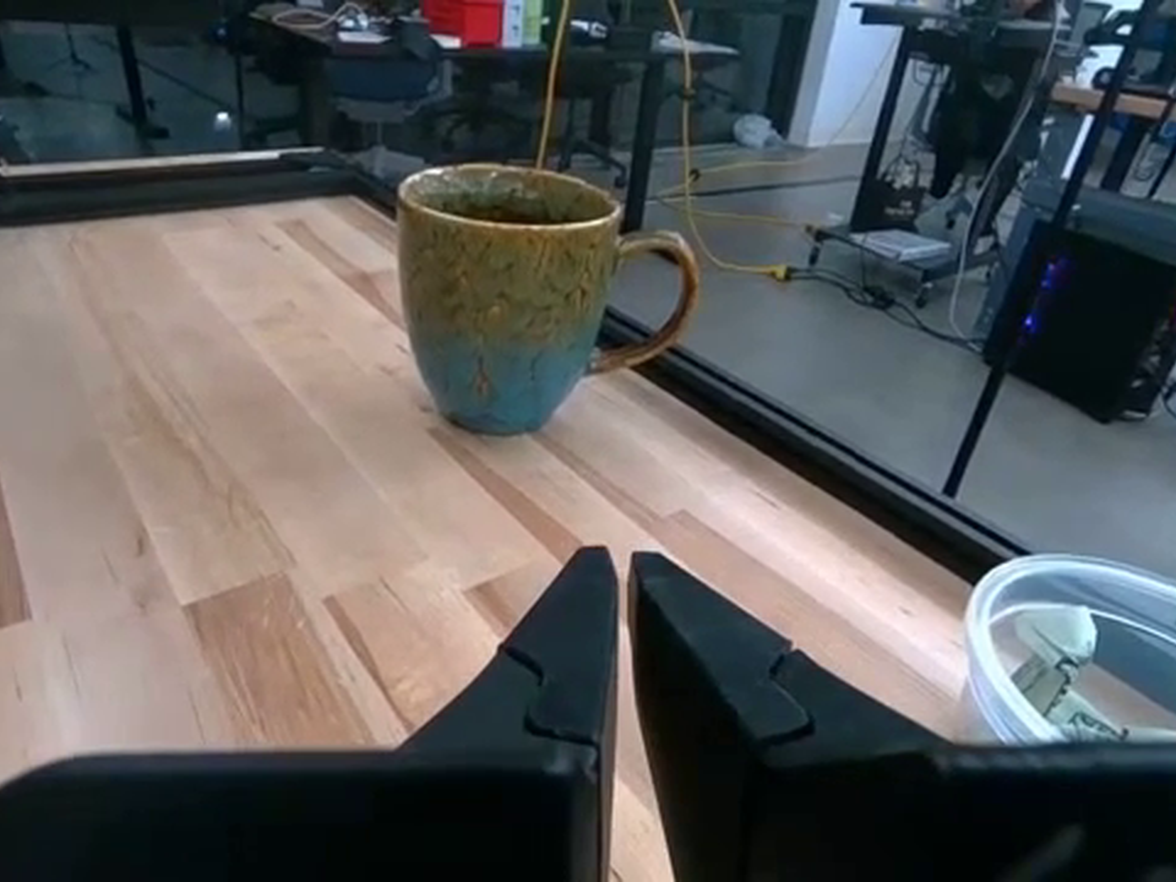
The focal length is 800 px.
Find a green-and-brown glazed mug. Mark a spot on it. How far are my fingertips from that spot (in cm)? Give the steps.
Where the fingertips would meet: at (633, 580), depth ≈ 10.9 cm
Green-and-brown glazed mug: at (518, 248), depth ≈ 33.3 cm
Ahead = object depth − fingertip depth = 33.3 − 10.9 = 22.4 cm
Right of the fingertips ≈ -2.6 cm
Down from the fingertips ≈ -10.0 cm
Distance = √(ahead² + right² + down²) = √(22.4² + (-2.6)² + (-10.0)²) = 24.7 cm
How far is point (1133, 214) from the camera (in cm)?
227.1
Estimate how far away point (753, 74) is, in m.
4.614
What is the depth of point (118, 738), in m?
0.237
